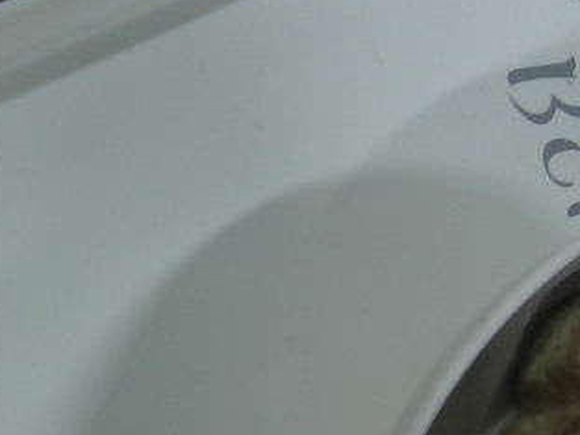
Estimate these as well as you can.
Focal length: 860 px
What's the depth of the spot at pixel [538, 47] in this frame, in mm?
240 millimetres, roughly.
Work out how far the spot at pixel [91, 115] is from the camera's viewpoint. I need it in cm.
17.4 centimetres, roughly.
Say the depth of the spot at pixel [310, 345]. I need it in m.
About 0.194 metres from the camera.
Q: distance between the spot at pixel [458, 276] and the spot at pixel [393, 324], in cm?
About 2.3 centimetres, straight-line.
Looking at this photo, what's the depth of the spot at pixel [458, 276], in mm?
217 millimetres or so.
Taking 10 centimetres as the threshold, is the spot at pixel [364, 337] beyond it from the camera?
Yes.
